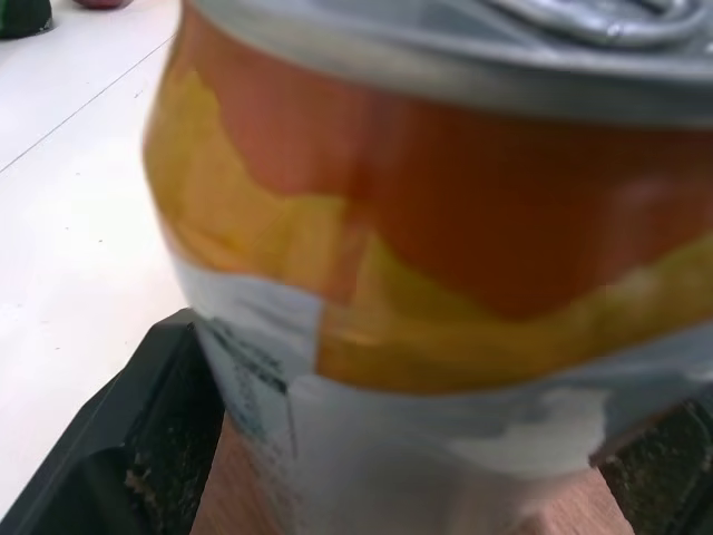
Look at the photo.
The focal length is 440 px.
How far is point (58, 118) from where the picture was taken in centimetres?
25.1 centimetres
So which is further, point (189, 469) or point (58, 23)?
Point (58, 23)
I need the actual distance from point (58, 23) to point (81, 118), not the on-screen one. Report lengths in centimetres.
16.9 centimetres
If you stretched a string from point (64, 443) straight to point (138, 402), how long would it be in centimetres?
1.2 centimetres
I need to know which is nearer the camera, point (81, 118) or point (64, 443).
Point (64, 443)
